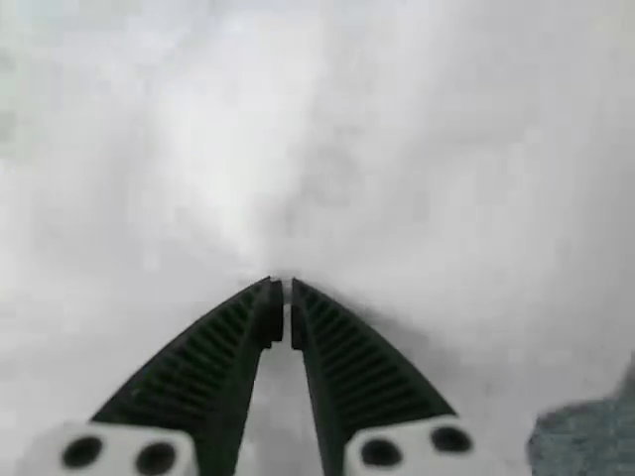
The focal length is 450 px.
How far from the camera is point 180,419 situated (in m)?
0.083

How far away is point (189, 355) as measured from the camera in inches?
3.89

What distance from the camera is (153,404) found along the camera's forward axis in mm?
86

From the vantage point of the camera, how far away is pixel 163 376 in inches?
3.67

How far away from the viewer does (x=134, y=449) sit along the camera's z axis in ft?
0.235

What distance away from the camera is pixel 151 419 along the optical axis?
8.3 cm
